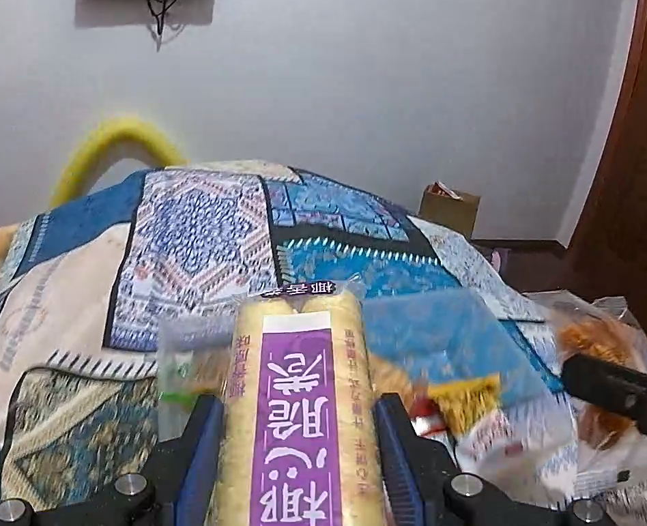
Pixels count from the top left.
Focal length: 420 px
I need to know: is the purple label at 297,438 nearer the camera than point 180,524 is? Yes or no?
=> no
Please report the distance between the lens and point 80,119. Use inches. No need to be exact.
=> 42 in or so.
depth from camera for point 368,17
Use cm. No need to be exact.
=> Around 119 cm.
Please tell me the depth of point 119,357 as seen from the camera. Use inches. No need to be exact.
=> 13 in, roughly.
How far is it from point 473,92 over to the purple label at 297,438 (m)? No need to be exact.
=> About 1.64 m, straight-line.
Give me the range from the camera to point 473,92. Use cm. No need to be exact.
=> 146 cm, roughly.
